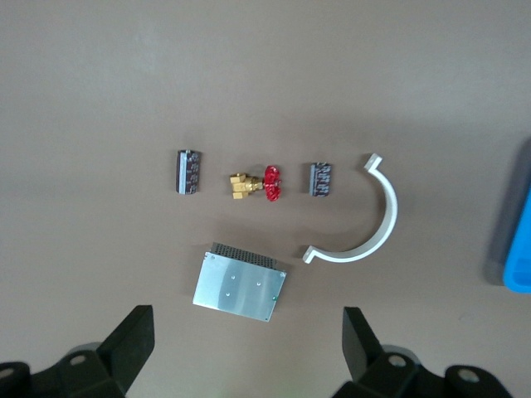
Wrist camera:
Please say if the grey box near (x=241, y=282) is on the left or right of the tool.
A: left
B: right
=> A
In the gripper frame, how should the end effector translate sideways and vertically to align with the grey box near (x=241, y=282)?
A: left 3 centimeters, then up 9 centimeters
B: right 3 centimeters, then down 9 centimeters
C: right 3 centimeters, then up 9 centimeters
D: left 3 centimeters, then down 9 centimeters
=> D
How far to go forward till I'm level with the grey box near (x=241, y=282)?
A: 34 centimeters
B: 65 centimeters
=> A
